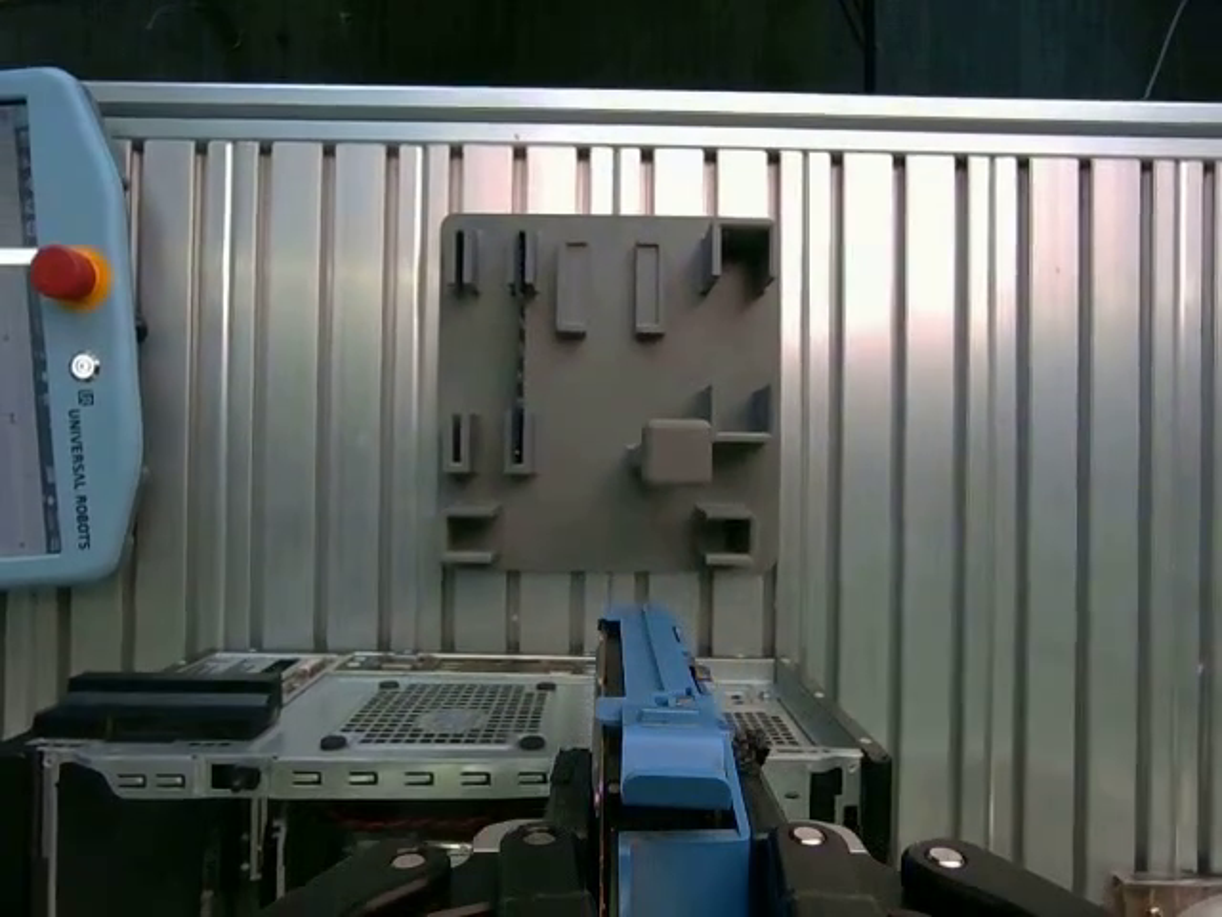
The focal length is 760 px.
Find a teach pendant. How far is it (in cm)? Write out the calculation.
Position in the image: (58, 325)
Opposite edges: (71, 77), (71, 583)
Size in the image = 583 - 77 = 506 px
True size ≈ 28.7 cm
Distance from the camera = focal length * true size / size in the image = 760 * 28.7 / 506 = 43.1 cm
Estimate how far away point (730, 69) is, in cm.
127.6
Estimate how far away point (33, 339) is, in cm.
42.7
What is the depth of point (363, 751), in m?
0.301
